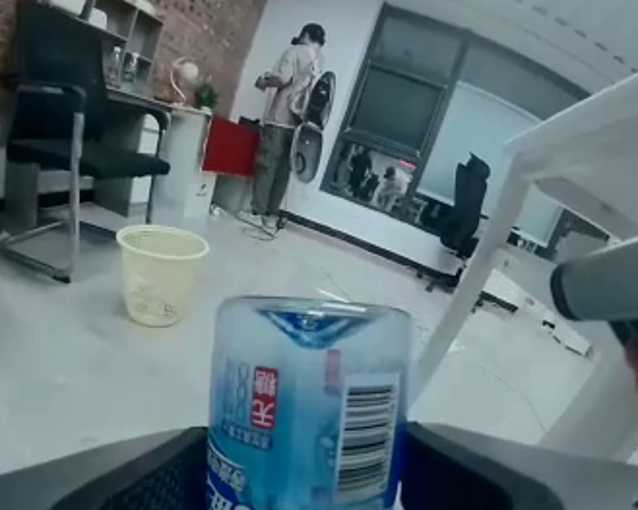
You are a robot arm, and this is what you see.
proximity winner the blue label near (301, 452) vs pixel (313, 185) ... blue label near (301, 452)
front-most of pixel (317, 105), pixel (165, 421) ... pixel (165, 421)
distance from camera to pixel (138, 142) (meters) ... 1.45
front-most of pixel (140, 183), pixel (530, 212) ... pixel (140, 183)
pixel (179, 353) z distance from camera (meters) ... 0.72
